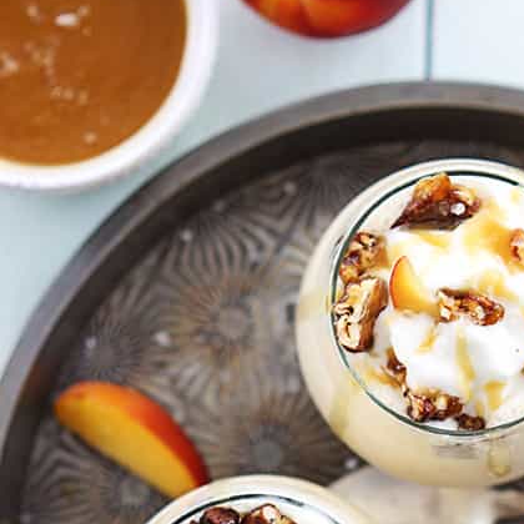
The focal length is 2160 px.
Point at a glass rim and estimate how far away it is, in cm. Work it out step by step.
Pixel: (465, 175)
Edges: (438, 437), (483, 161)
Size in the image = sqrt((483 - 438)**2 + (437 - 161)**2) = 280 px
Actual size ~ 7.3 cm
Depth = focal length * actual size / size in the image = 2160 * 7.3 / 280 = 56.3 cm
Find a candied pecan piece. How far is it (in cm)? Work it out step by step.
Pixel: (439, 205)
Edges: (392, 223), (478, 197)
Size in the image = sqrt((478 - 392)**2 + (223 - 197)**2) = 90 px
Actual size ~ 2.4 cm
Depth = focal length * actual size / size in the image = 2160 * 2.4 / 90 = 57.6 cm
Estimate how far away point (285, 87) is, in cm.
68.6
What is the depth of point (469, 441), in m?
0.568
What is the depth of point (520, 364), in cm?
56.2
